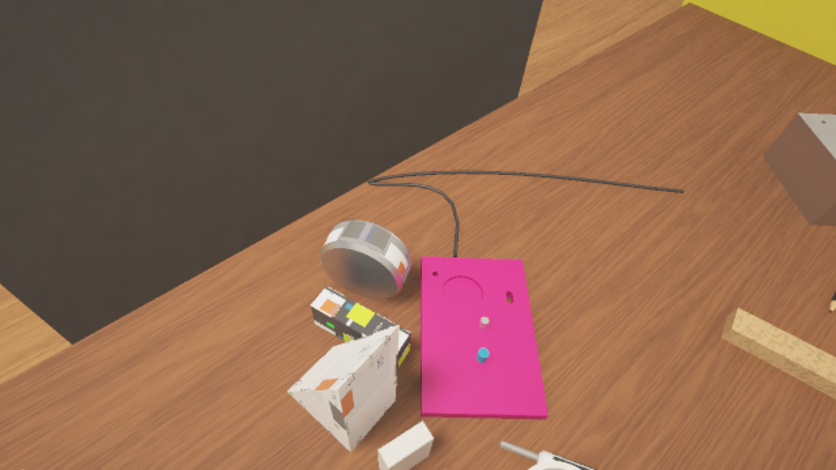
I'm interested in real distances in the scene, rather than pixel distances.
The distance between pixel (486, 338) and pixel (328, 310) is 15.1 cm.
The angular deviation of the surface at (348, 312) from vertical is 90 degrees.
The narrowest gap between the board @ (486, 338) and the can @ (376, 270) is 2.0 cm.
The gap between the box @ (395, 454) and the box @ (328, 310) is 6.3 cm.
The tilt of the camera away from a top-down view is 39 degrees.
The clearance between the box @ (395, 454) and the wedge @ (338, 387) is 2.5 cm.
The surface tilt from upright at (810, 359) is 90 degrees.
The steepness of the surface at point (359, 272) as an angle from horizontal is 90 degrees.
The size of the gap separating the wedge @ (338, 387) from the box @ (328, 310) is 1.0 cm.
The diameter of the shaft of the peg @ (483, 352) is 1.0 cm.
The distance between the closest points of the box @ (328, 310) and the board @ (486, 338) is 1.1 cm.
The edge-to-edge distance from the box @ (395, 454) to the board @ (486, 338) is 1.9 cm.
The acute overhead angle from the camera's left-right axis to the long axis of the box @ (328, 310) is 30 degrees.
